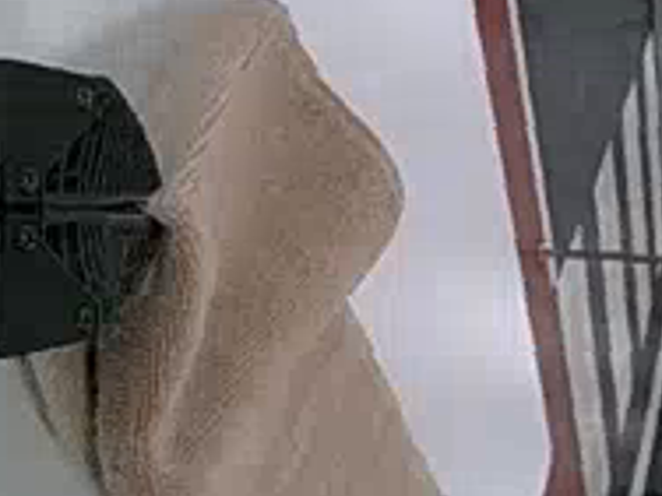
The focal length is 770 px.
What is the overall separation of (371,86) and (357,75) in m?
0.016

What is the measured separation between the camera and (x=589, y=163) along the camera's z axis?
4.450m

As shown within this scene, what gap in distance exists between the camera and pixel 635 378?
232.99 inches

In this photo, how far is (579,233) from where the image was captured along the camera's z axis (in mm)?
4314

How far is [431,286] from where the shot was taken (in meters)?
0.529

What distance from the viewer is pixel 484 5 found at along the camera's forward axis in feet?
9.701

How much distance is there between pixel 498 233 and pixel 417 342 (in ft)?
0.519

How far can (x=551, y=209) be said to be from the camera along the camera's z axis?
151.85 inches

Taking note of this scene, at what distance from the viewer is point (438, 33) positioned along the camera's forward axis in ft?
1.658

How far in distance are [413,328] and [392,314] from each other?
0.034 m

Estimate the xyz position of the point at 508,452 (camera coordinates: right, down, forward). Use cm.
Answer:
(16.4, 18.7, 69.5)

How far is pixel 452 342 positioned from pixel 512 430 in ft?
0.586

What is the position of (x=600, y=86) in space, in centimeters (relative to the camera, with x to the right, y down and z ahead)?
(169.7, -102.0, 460.0)

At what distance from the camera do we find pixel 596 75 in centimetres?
453.5

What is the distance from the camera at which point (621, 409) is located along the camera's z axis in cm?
552.0

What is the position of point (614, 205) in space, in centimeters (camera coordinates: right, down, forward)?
(194.8, -28.9, 504.9)
